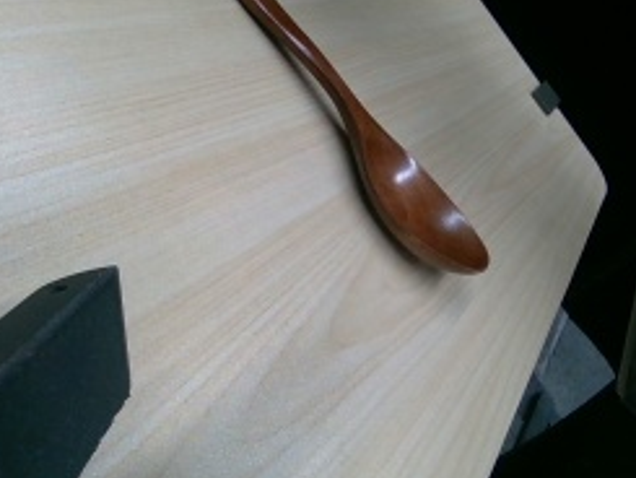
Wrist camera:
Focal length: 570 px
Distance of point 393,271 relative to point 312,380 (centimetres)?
6.2 centimeters

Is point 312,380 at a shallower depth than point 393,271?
Yes

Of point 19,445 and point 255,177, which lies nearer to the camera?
Point 19,445

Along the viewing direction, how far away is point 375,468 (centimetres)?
15.3 centimeters

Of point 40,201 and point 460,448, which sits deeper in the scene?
Point 460,448

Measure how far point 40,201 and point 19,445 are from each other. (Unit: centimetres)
7.8 centimeters

